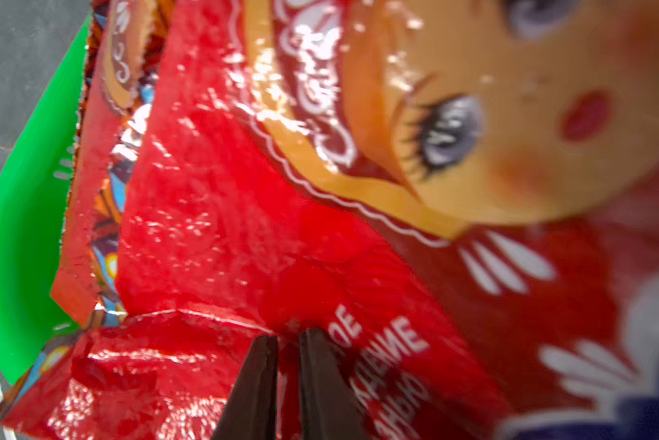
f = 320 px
In the pointing direction, the distance still to close between the jaws and the green basket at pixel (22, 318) is 4.3 centimetres.
In the photo, the green basket is found to the left of the gripper.
